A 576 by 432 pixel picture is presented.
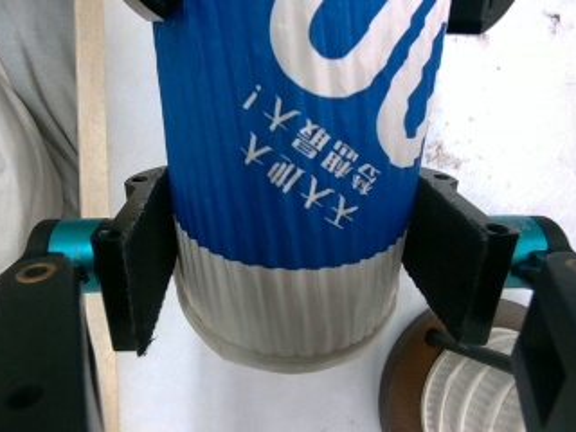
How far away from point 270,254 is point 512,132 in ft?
0.701

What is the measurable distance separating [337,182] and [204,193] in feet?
0.077

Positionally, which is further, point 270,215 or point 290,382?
point 290,382

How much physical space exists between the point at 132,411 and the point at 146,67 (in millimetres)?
167

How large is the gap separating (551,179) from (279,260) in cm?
22.4

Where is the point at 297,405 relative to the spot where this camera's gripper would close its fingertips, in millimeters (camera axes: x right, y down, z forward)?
(5, 87, 79)

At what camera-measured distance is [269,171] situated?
2.45 inches

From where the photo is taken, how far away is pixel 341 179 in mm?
64

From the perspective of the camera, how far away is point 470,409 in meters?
0.162

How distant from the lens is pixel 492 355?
6.12 inches

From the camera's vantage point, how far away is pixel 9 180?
8.70 inches

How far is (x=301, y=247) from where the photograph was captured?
0.068 metres

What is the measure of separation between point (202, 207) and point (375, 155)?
0.032m

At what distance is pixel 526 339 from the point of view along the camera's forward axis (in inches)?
2.96

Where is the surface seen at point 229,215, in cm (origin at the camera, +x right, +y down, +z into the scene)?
(-1.0, 0.0, 6.8)

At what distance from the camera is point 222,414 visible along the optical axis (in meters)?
0.184

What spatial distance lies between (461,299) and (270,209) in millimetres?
44

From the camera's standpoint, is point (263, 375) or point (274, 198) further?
point (263, 375)

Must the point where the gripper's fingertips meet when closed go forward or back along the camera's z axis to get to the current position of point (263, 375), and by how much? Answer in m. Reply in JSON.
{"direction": "forward", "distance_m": 0.078}

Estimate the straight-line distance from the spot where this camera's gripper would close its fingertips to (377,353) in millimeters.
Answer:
119

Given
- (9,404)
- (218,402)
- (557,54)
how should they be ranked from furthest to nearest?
1. (557,54)
2. (218,402)
3. (9,404)

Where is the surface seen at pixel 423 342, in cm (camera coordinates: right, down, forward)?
(6.5, 6.2, 19.6)

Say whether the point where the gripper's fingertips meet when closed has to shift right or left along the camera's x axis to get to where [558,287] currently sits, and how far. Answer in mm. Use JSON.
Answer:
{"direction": "right", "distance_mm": 42}

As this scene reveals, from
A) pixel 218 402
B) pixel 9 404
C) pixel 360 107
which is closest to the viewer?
pixel 9 404

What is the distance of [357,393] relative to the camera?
0.652 ft

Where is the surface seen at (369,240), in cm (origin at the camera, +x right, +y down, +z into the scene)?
(1.5, 0.4, 7.3)
